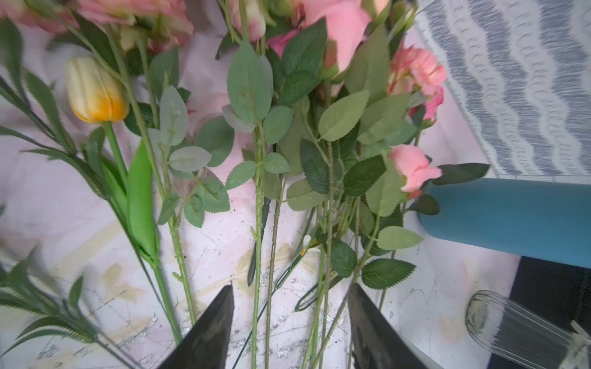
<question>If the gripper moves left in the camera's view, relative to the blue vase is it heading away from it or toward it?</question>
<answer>away from it</answer>
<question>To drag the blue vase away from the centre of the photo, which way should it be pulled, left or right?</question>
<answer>right</answer>
